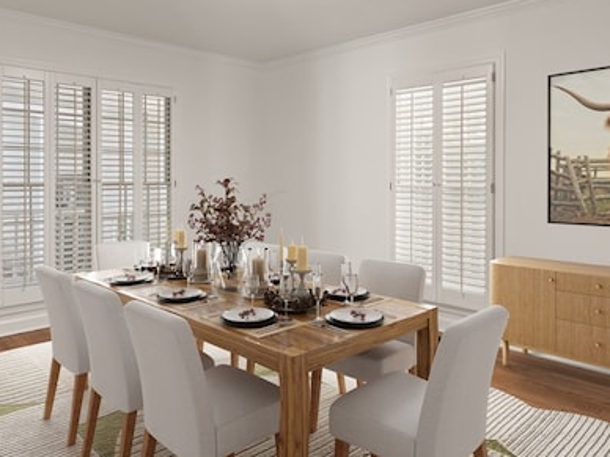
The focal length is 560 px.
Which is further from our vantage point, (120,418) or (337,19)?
(337,19)

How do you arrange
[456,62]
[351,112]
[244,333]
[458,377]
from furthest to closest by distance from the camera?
[351,112] → [456,62] → [244,333] → [458,377]

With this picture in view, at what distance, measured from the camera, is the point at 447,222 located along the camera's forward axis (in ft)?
15.6

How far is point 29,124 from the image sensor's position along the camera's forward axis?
15.3ft

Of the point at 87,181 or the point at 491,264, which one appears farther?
the point at 87,181

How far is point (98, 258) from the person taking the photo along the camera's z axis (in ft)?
12.9

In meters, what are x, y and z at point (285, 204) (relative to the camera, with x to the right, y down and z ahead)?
(-0.22, -0.27, 6.29)

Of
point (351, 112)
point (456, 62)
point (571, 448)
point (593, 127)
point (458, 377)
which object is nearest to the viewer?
point (458, 377)

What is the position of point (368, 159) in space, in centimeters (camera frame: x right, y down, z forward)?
(61, -67, 535)

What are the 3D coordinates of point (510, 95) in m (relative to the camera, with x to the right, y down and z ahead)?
(1.59, -1.04, 4.30)

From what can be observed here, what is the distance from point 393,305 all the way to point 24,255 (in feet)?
11.4

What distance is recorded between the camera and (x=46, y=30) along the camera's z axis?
4676 millimetres

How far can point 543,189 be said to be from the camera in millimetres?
4181

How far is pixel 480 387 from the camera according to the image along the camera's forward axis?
209 centimetres

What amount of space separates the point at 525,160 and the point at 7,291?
4.33m

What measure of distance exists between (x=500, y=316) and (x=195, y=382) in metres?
1.11

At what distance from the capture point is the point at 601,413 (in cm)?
330

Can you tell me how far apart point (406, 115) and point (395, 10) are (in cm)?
97

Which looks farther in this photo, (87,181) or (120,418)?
(87,181)

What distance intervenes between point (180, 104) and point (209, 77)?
494 mm

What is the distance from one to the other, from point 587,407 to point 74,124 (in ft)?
14.8

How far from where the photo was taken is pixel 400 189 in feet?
16.7

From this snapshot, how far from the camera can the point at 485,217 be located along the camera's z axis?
14.8 ft
